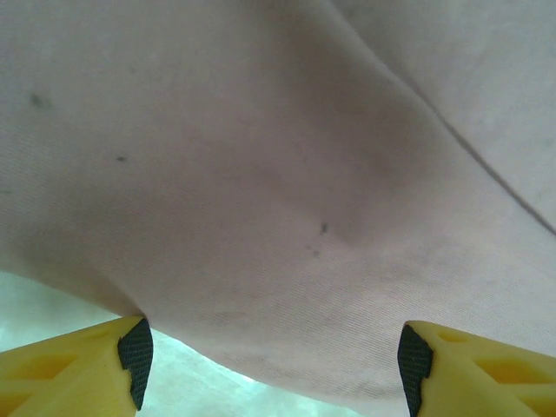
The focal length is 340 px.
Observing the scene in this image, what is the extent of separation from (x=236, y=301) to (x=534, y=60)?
0.445ft

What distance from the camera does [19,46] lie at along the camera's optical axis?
3.12 inches

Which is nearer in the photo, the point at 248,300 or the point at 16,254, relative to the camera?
the point at 16,254

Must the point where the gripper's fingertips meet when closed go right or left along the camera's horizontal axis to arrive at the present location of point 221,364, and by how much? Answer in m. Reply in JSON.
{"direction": "left", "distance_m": 0.019}

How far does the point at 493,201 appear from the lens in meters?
0.14

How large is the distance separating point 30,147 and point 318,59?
8.1 centimetres

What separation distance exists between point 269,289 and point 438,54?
9.5 cm

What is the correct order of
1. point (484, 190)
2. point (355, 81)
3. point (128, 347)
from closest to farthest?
point (128, 347) → point (355, 81) → point (484, 190)

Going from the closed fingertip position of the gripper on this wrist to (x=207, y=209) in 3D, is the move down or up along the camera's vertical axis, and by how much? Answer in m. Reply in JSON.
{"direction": "up", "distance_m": 0.035}

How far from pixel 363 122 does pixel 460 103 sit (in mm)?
38

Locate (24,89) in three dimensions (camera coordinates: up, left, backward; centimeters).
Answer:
(3.0, 6.0, -8.2)

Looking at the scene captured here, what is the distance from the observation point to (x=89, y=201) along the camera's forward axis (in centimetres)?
9.3

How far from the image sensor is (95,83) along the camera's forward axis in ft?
0.28

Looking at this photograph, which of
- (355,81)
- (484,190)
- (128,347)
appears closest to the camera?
(128,347)

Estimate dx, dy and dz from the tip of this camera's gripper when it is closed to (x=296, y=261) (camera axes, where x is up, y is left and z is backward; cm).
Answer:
(1.7, -0.8, -2.4)

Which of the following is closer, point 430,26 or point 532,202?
point 430,26

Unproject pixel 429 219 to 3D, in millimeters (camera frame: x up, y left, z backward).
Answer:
(-3, -60, -129)

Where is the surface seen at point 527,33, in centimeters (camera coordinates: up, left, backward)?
(6.2, -8.8, -11.7)

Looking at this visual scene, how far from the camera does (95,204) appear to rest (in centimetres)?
9.4

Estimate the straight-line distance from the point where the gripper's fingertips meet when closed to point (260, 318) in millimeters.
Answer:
27

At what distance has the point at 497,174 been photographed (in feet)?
0.43

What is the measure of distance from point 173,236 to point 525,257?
0.493 feet

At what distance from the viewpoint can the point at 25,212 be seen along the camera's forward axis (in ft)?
0.29

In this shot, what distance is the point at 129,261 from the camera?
0.332ft

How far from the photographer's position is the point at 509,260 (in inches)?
5.82

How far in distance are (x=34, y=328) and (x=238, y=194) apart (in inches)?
2.81

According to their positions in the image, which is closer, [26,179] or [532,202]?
[26,179]
